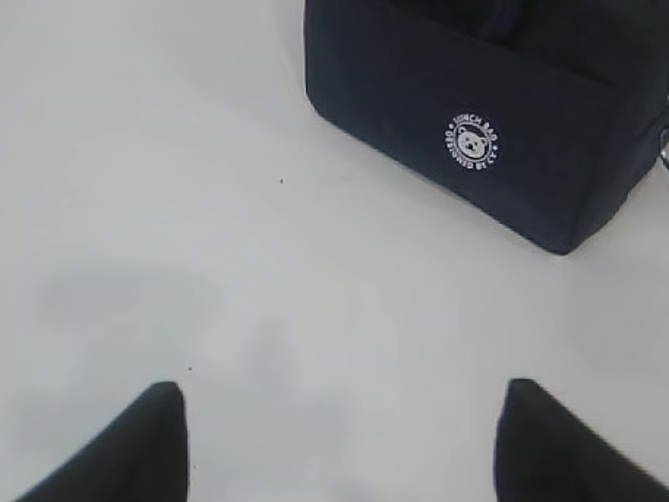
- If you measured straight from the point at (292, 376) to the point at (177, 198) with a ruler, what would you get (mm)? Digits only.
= 152
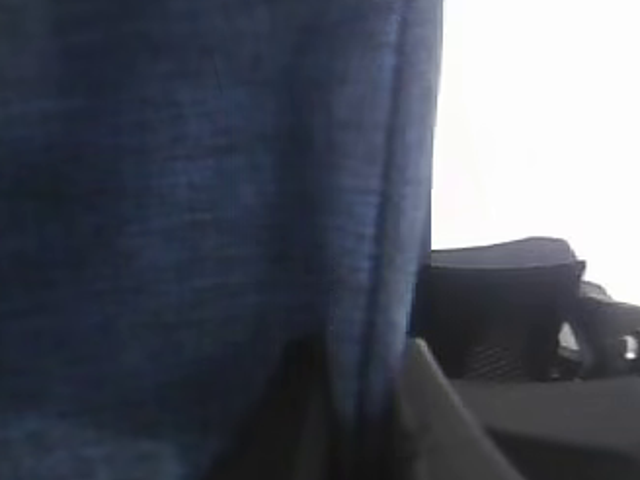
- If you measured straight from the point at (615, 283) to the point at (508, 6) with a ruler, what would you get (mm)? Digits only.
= 223
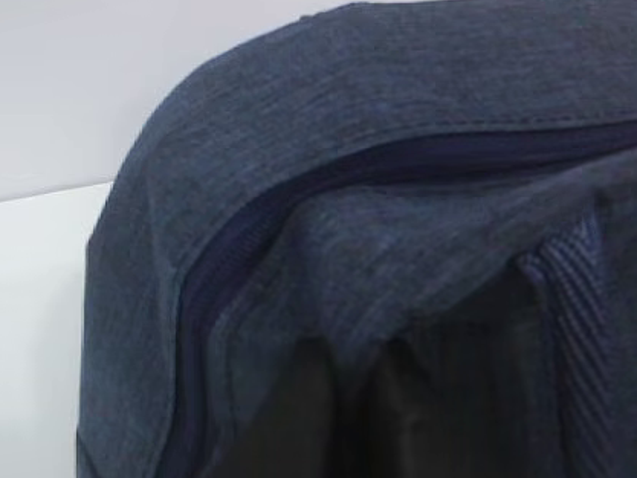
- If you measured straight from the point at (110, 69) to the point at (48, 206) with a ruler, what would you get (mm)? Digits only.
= 81
